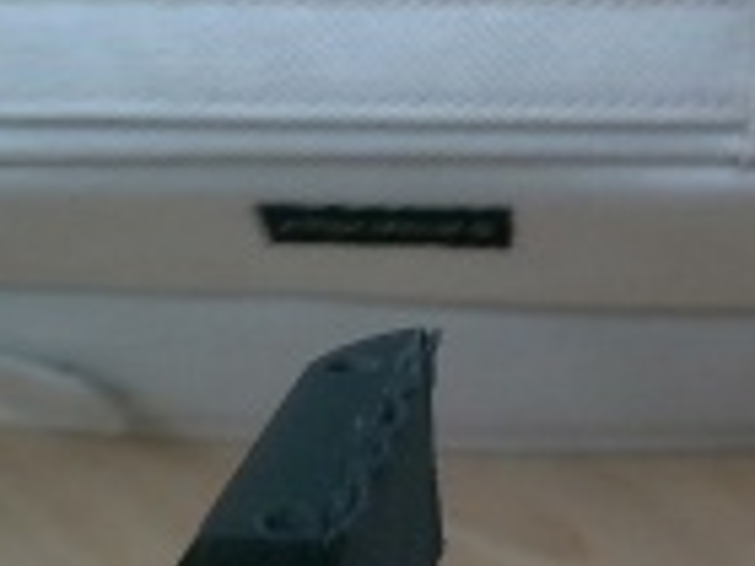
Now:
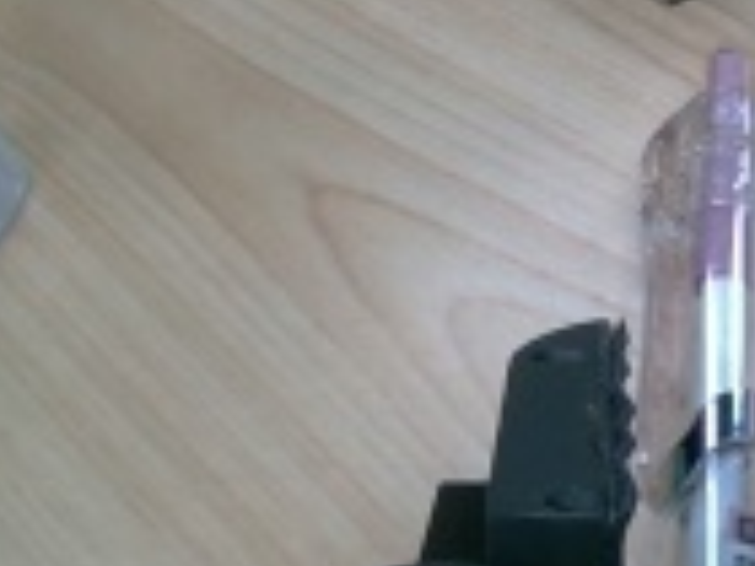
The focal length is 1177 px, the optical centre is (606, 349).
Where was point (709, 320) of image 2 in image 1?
out of view
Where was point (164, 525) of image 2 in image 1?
out of view
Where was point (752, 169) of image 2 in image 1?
out of view
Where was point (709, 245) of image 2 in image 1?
out of view
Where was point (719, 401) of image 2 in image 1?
out of view
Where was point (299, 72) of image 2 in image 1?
out of view
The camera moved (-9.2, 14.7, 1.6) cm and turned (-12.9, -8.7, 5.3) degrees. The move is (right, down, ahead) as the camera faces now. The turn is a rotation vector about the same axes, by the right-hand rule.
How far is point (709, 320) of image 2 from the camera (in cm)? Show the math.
Same point in image 1: out of view, so can't triangulate
Depth by eye ≈ 11.4 cm
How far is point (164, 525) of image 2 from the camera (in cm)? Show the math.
Same point in image 1: out of view, so can't triangulate
Depth by eye ≈ 13.9 cm
